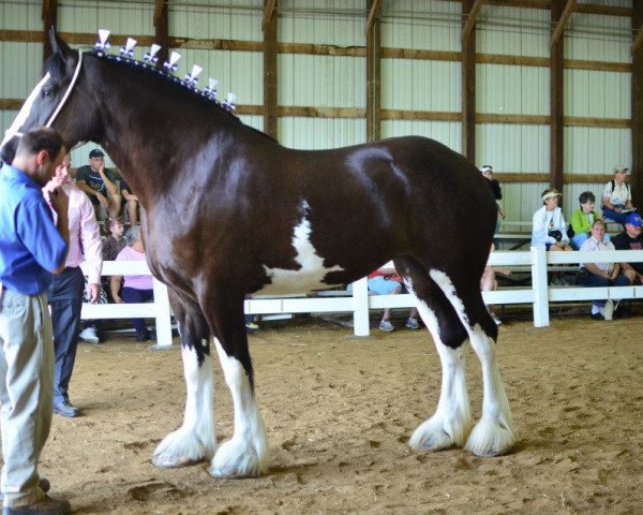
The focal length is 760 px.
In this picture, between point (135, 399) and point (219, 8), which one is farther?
point (219, 8)

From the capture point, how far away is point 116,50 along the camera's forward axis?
11.7 metres

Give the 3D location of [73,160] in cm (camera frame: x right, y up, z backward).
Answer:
(-380, 149, -1159)

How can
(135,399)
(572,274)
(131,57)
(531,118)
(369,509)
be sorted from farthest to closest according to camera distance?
1. (531,118)
2. (572,274)
3. (135,399)
4. (131,57)
5. (369,509)

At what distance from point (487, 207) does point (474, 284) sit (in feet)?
1.43

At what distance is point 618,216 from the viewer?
1238 centimetres

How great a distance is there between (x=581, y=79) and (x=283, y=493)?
12.6 metres

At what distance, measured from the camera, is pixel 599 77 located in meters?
14.3

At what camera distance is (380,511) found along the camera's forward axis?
310 centimetres

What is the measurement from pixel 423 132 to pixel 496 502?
1065 cm

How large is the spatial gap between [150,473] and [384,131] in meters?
10.0

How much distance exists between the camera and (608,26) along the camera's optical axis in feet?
47.0

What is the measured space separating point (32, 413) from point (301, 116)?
400 inches

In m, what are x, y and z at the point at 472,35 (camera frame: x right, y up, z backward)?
(2.67, 3.92, -13.41)

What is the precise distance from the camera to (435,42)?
13.4m

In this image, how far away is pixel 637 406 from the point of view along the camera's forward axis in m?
4.89

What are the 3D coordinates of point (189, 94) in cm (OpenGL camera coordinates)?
(-66, 82, -380)

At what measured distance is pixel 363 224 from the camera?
383cm

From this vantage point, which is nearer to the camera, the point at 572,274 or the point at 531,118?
the point at 572,274

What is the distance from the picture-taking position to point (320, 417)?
4.74 metres

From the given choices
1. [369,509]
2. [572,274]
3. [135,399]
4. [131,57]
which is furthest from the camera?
[572,274]

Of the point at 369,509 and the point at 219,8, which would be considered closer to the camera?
the point at 369,509

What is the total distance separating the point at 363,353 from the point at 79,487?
416cm
